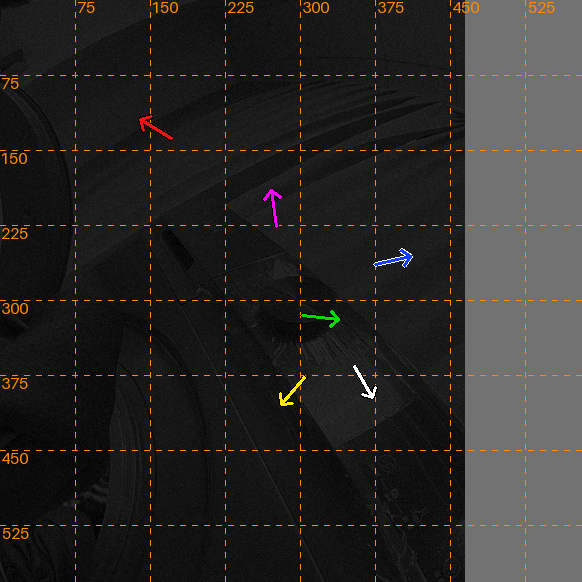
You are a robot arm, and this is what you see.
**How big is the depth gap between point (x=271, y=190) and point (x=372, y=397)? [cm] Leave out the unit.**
126.8

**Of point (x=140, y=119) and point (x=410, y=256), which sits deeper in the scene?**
point (x=140, y=119)

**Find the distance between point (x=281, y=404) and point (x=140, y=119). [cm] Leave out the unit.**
459.4

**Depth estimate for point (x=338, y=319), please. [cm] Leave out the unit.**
23.1

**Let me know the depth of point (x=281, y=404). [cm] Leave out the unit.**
18.7

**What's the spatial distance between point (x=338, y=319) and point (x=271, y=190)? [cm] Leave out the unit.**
131.7

